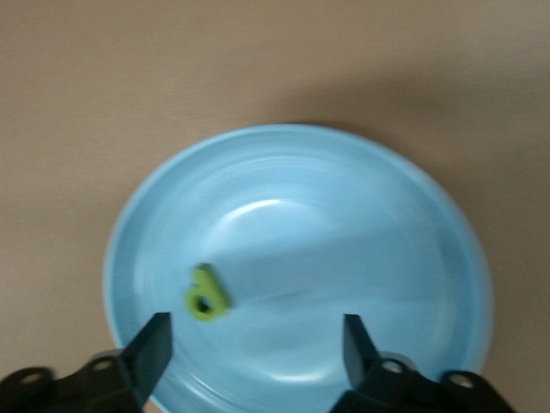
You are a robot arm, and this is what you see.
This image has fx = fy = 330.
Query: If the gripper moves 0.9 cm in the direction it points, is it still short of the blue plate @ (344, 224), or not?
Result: yes
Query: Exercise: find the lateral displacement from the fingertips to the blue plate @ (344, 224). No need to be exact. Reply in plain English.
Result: Lining my fingers up with the blue plate @ (344, 224) takes a sideways move of 2 in to the right.
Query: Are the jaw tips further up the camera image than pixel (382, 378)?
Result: Yes.
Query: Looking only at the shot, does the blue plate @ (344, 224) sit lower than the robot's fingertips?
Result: No.
